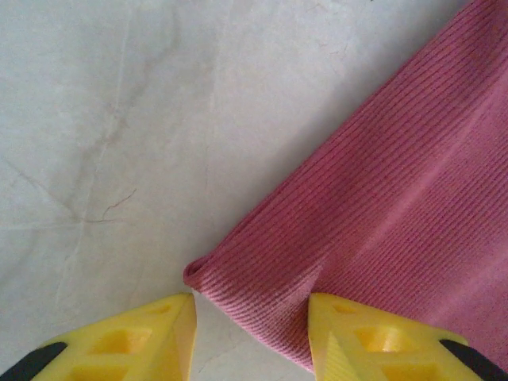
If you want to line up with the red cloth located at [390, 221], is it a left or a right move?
Right.

